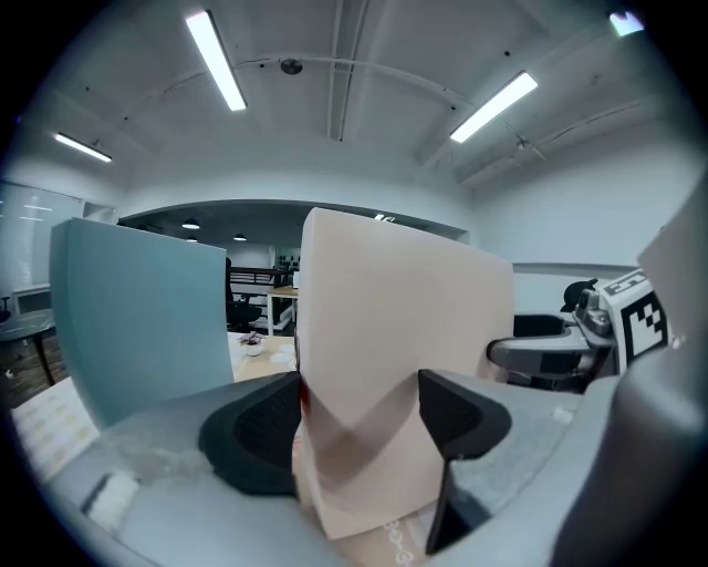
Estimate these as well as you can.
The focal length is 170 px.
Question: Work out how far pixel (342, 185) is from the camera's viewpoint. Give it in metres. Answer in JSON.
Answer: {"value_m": 2.4}

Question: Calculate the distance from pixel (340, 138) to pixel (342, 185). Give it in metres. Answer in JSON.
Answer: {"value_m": 0.9}

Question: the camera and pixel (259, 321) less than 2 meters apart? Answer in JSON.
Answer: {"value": false}

